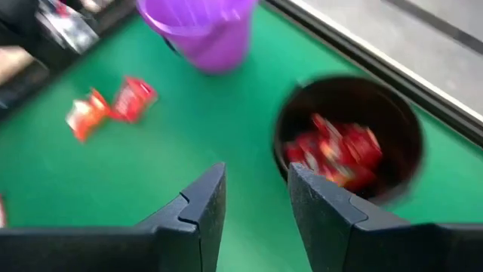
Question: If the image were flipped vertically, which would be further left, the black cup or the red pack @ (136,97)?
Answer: The red pack

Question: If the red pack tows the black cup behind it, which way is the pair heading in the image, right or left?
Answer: Left

